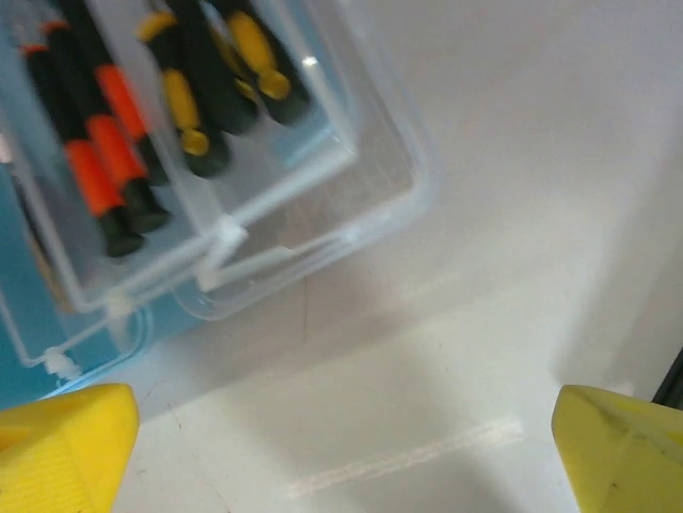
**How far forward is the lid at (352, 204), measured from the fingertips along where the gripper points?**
17.3 centimetres

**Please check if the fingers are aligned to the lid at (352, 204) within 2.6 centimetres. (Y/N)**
Y

